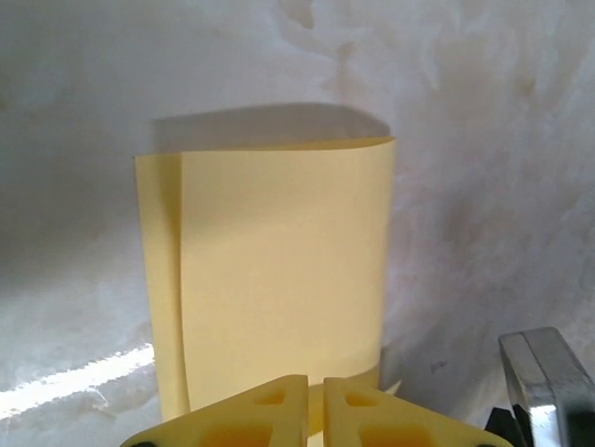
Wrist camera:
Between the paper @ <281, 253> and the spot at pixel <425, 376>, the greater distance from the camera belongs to the spot at pixel <425, 376>.
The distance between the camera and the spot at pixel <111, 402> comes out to 125 millimeters.
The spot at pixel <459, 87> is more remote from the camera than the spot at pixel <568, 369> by 39 millimeters.
